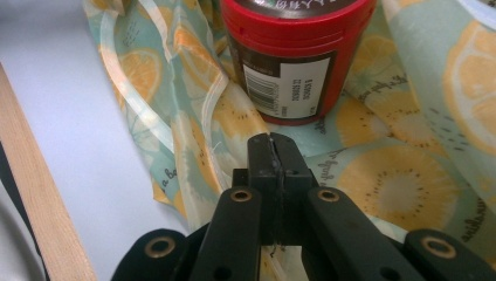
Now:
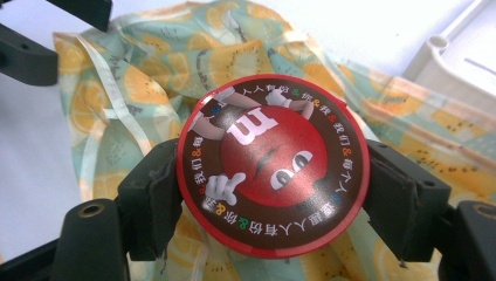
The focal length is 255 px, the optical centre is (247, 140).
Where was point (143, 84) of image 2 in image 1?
out of view
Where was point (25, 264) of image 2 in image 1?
on the gripper
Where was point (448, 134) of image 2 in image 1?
out of view
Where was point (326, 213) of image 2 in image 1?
out of view
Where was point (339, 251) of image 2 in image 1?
[386, 113]
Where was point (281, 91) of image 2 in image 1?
out of view
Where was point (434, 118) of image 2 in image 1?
out of view
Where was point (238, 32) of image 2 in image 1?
out of view
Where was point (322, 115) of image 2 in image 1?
out of view
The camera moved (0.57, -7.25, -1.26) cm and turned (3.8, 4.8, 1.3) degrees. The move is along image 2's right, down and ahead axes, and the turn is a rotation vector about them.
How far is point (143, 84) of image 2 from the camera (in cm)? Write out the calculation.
Match in image 1: out of view, so can't triangulate
Depth ≈ 16.5 cm
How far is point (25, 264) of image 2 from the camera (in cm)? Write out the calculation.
Match in image 1: it moves with the camera, so can't triangulate
Depth ≈ 5.6 cm
